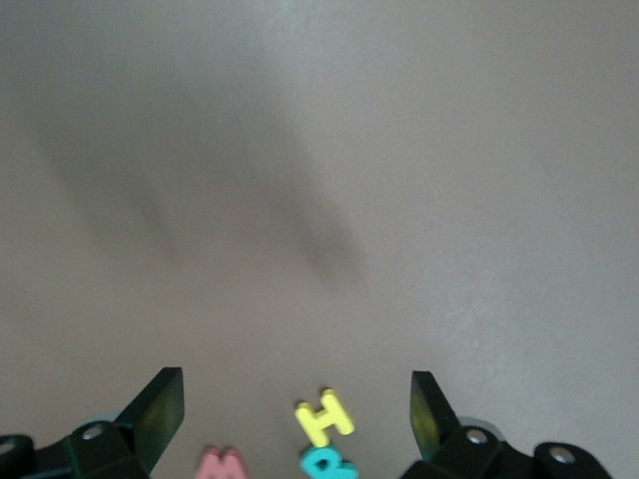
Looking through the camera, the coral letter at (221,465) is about 0.27 metres away.
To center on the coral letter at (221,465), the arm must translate left.
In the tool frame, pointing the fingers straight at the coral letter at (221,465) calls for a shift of 0.06 metres to the left and 0.10 metres down.
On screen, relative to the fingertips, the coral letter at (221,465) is lower.
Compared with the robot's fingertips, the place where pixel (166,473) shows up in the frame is lower.
